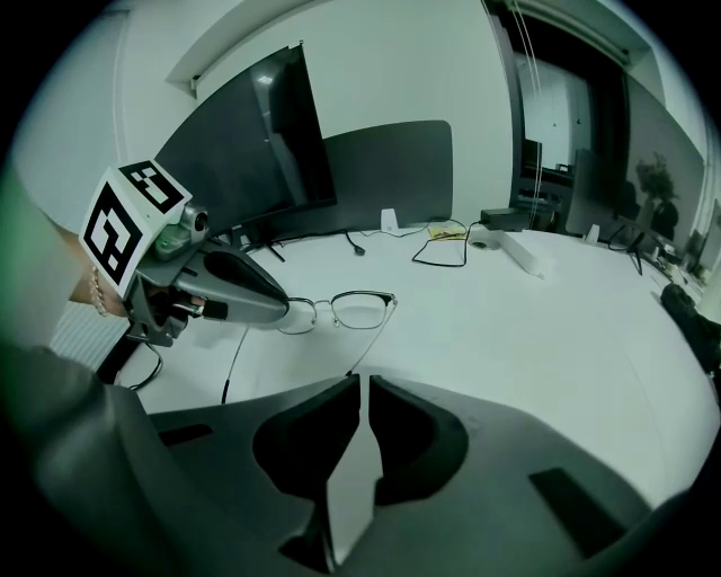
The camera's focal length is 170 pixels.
> How far off is the surface at (488,248) from whoever took this picture? In inches, please. Tell me briefly.
Relative to the camera, the surface at (488,248) sits at a depth of 11.8 inches.
> is the surface at (303,334) further away than 10 inches from cam
no
> camera to the surface at (284,307) distance pls
In inches, please. Tell me briefly.
The camera is separated from the surface at (284,307) by 6.4 inches.
